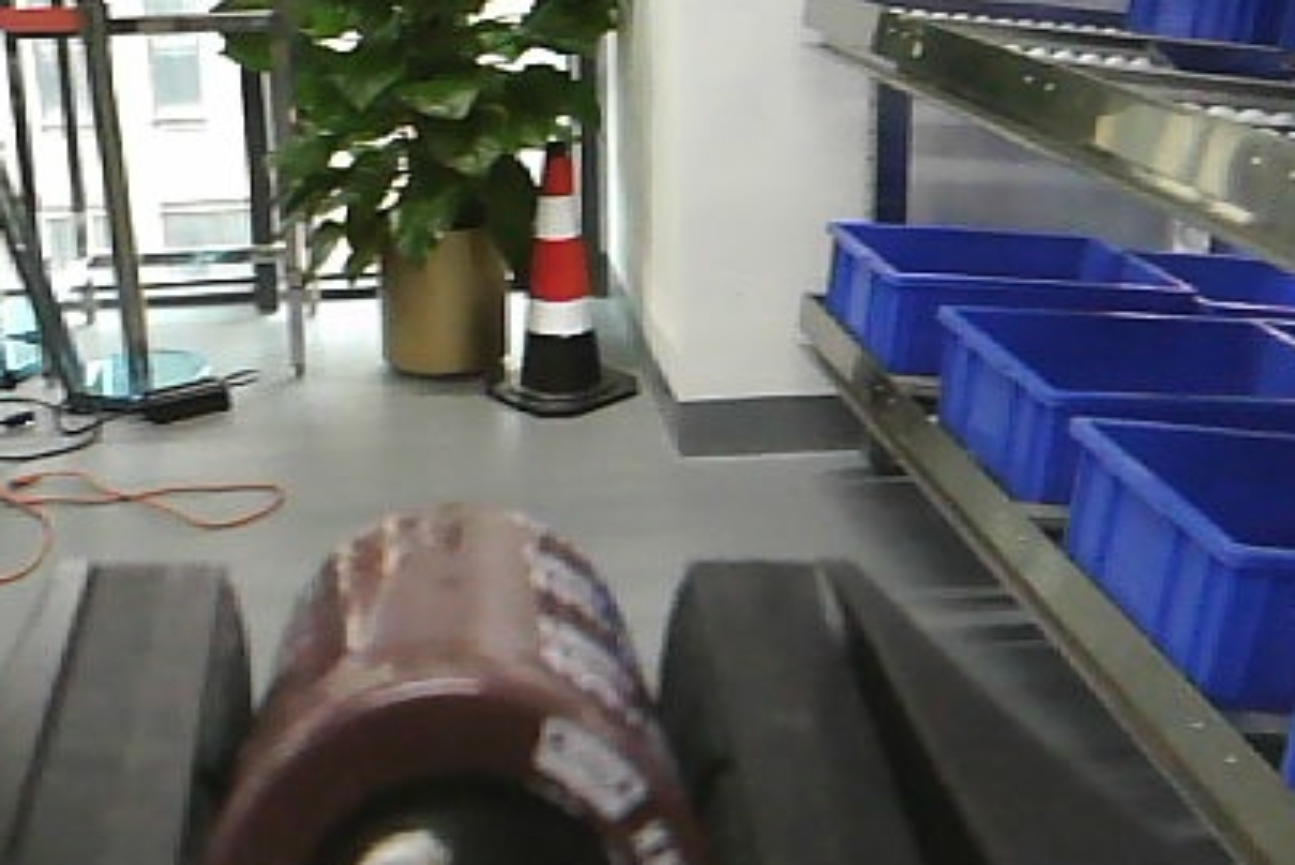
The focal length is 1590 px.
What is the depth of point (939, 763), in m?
0.08
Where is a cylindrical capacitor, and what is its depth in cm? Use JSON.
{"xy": [448, 831], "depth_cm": 8.7}
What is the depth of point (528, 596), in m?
0.10
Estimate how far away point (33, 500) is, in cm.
267.1
